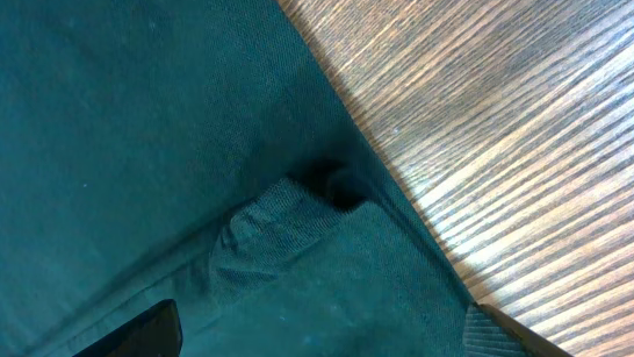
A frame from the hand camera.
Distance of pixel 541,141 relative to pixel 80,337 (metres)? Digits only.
0.278
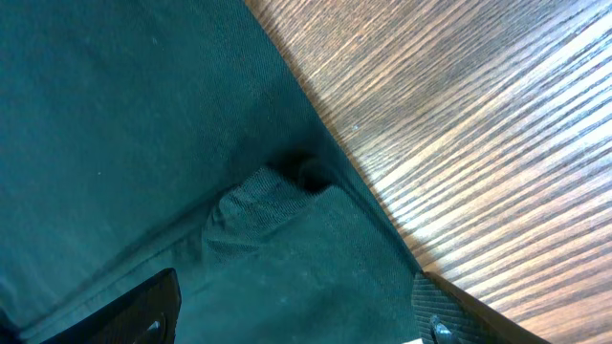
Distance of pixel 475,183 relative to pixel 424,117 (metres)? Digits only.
0.038
